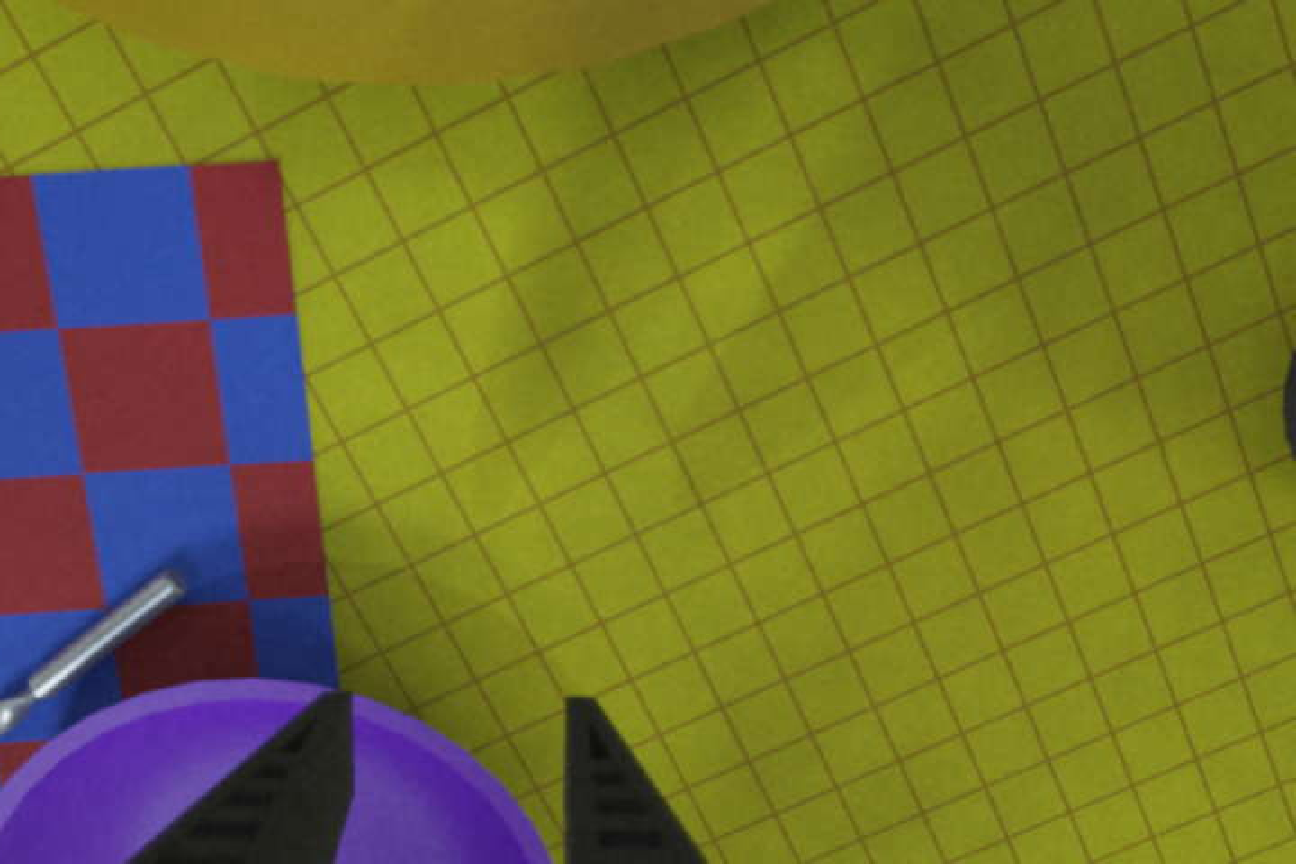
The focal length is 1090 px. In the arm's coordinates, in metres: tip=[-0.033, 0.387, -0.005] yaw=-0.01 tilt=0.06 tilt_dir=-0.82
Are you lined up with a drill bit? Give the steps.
Drill bit: pixel (38, 688)
Going straight down, the gripper lands at: (471, 600)
Offset right in the picture ≈ -0.064 m
Offset up in the picture ≈ -0.013 m
Picture right, in the arm's axes = (cos(yaw), sin(yaw)) = (cos(-0.01), sin(-0.01)) = (1.000, -0.010)
Picture up, in the arm's axes = (-sin(yaw), cos(yaw)) = (0.010, 1.000)
Move = offset right × picture right + offset up × picture up = -0.064 × (1.000, -0.010) + (-0.013) × (0.010, 1.000) = (-0.064, -0.012) m
Goal = tip + move = (-0.033, 0.387) + (-0.064, -0.012) = (-0.097, 0.375) m
Length of the move = √((-0.064)² + (-0.012)²) = 0.065 m
Lined up (within 0.02 m)? 0.065 ≥ 0.02, so no
